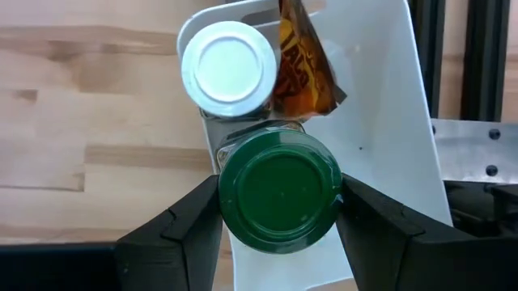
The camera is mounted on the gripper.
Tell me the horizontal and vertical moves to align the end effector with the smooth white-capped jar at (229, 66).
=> left 0.024 metres, up 0.047 metres
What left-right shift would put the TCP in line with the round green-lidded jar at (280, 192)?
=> left 0.003 metres
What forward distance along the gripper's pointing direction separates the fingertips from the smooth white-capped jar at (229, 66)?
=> 0.030 metres
